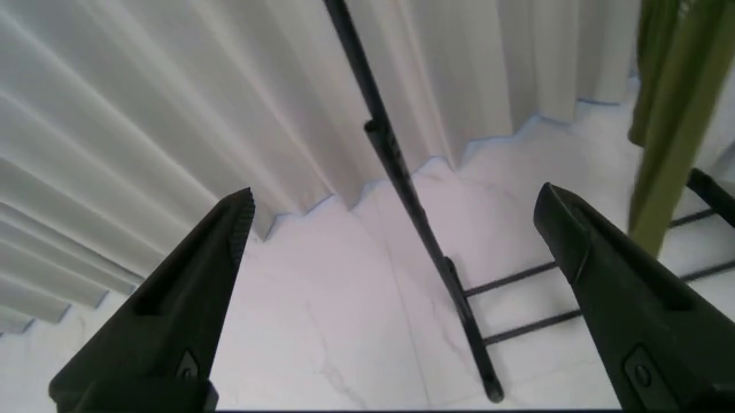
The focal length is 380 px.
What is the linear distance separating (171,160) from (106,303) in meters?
0.816

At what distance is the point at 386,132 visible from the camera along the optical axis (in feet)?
1.352

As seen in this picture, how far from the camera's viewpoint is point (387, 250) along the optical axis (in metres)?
1.240

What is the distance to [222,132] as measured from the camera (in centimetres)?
109.9

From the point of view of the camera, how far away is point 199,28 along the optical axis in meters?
0.887

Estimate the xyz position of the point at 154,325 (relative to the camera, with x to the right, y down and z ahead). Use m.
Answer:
(-0.065, 0.038, 0.118)

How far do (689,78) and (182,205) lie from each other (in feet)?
4.263

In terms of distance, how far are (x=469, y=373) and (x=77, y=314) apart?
5.049ft

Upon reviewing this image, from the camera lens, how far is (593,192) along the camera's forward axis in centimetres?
109.0

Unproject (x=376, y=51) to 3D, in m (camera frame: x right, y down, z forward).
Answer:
(0.048, -0.423, 1.006)

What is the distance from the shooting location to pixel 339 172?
51.06 inches

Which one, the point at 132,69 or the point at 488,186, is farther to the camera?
the point at 488,186

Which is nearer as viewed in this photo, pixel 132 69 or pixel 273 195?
pixel 132 69

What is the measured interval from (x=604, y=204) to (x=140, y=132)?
130.3cm

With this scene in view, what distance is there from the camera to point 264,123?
1.130 m

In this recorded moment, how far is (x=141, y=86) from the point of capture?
940 mm

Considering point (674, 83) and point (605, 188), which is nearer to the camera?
point (674, 83)

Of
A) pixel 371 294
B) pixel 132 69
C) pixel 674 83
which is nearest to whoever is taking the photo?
pixel 674 83

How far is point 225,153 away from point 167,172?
0.607 feet

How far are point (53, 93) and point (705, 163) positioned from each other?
1.665 metres

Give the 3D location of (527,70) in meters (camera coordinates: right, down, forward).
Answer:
(0.520, -0.420, 1.133)

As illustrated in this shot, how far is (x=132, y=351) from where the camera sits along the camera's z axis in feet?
0.361

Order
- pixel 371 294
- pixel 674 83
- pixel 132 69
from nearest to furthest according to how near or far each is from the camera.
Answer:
pixel 674 83 < pixel 132 69 < pixel 371 294
